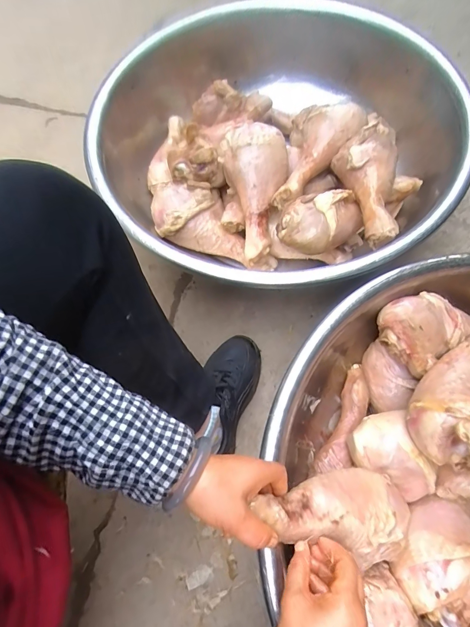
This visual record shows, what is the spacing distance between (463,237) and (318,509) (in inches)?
27.76

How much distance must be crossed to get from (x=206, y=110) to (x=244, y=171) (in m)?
0.30

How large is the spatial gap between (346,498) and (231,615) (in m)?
0.28

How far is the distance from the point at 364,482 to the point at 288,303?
367 mm

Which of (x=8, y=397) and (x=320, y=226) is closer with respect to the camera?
(x=8, y=397)

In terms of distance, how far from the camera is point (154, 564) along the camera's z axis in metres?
0.52

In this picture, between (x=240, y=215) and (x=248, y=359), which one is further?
(x=240, y=215)

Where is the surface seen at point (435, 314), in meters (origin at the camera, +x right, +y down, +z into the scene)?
(0.296, 0.002, 0.498)

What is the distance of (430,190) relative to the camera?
66.0 cm

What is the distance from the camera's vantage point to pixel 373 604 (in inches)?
14.76

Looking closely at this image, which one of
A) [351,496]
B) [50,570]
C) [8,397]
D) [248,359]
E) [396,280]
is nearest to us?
[8,397]

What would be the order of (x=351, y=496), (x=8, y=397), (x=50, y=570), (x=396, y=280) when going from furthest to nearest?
(x=396, y=280), (x=351, y=496), (x=50, y=570), (x=8, y=397)

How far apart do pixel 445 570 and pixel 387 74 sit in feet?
3.20

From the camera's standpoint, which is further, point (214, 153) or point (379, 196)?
point (214, 153)

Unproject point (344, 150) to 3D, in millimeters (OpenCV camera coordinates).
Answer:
(206, -304, 658)

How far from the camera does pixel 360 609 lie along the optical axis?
281 millimetres

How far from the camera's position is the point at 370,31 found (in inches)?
31.23

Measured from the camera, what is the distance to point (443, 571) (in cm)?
38.1

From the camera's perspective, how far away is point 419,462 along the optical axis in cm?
44.9

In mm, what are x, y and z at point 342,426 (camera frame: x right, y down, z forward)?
(175, 184, 545)

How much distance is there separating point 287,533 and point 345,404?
10.25 inches

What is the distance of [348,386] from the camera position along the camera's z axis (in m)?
0.57

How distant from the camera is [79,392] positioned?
28.8cm
